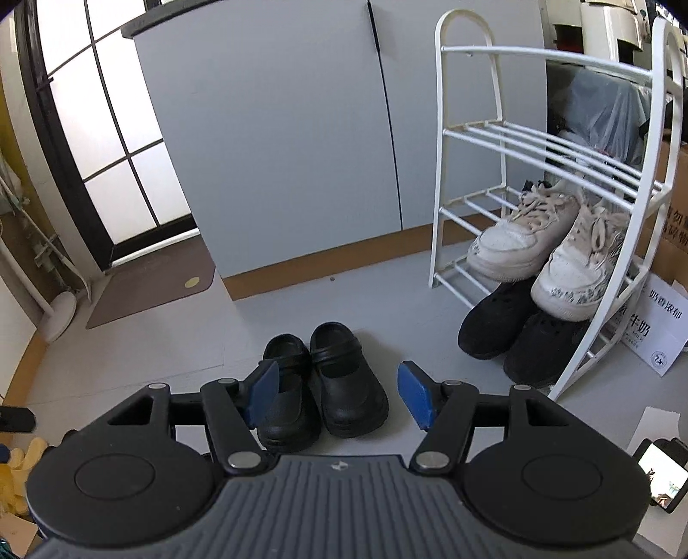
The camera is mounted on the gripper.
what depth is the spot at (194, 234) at 122.3 cm
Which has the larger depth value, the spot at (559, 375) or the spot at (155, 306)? the spot at (155, 306)
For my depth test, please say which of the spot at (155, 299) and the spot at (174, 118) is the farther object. the spot at (155, 299)
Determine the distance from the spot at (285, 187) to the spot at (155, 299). 62.5 cm
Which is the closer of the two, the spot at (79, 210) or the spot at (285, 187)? the spot at (285, 187)
